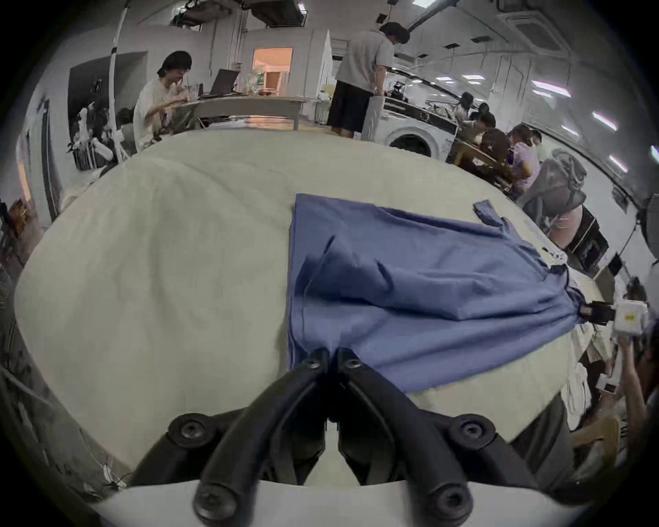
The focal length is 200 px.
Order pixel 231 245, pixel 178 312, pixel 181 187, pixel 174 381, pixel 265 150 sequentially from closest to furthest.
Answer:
1. pixel 174 381
2. pixel 178 312
3. pixel 231 245
4. pixel 181 187
5. pixel 265 150

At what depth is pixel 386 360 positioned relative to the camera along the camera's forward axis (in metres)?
0.136

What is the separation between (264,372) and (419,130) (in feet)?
4.910

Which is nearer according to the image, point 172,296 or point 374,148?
point 172,296

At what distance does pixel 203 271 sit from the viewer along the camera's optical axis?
172 millimetres

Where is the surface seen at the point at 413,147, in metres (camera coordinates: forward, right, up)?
(1.150, 0.597, 0.834)

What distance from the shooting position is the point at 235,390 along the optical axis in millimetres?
114

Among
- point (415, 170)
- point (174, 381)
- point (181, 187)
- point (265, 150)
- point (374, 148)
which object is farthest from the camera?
point (374, 148)

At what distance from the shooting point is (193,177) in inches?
11.81

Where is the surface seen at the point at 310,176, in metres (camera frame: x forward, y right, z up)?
(0.358, -0.038, 0.173)

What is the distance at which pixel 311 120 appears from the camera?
4.662 meters

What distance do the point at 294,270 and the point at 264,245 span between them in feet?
0.170

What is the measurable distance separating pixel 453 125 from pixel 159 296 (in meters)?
1.675

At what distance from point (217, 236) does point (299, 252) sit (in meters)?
0.103

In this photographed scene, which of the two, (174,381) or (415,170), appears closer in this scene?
(174,381)

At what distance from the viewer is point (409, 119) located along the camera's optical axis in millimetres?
986

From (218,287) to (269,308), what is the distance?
56mm

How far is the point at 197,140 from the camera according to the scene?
541 millimetres

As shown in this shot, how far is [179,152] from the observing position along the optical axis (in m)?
0.412

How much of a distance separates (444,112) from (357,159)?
4.611 ft

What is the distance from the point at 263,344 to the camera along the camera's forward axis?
142mm

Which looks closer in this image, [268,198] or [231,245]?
[231,245]

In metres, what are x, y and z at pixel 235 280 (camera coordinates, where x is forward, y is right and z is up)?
(0.174, -0.091, -0.016)
